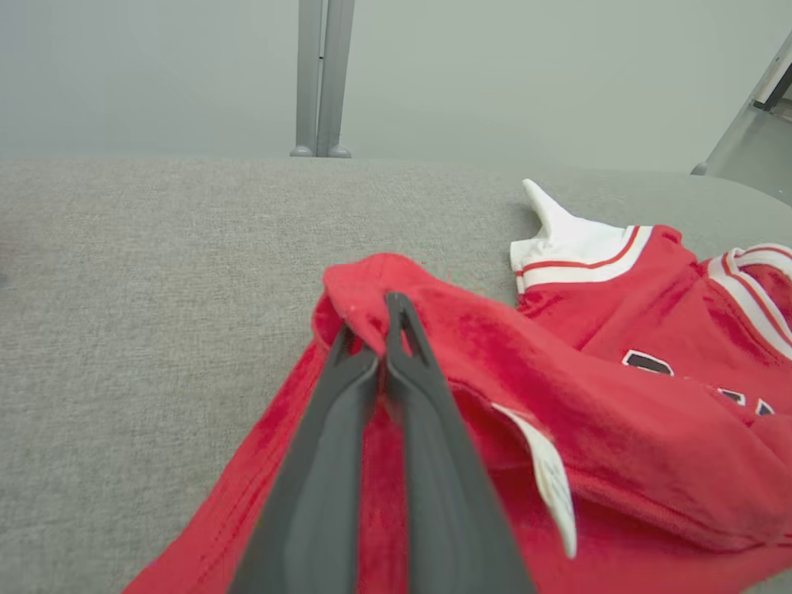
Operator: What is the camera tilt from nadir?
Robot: 47°
